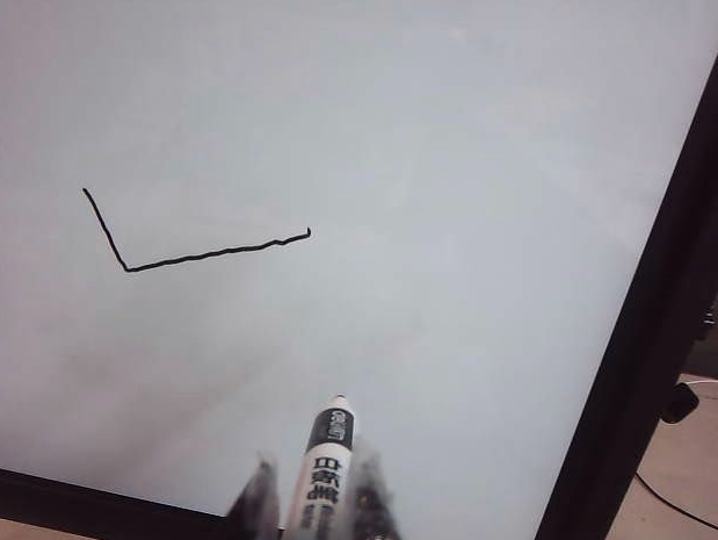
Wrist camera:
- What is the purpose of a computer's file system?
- A file system organises how data is stored, named and retrieved on a storage device.
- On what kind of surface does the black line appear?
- The line appears on a smooth, pale grey surface bordered by a dark frame.
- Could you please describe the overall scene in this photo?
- A robotic or hand-held gripper holds a white marker with a black band, pointing it towards a pale, smooth board or screen with a dark frame. A black line with a sharp bend has been drawn on the surface. Beyond the frame on the right, a cable and a small black object are visible.
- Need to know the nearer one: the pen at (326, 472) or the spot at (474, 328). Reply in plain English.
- Closer: the pen at (326, 472)
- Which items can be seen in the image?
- A marker, gripper fingers, a framed board or screen, a drawn black line, and a cable.
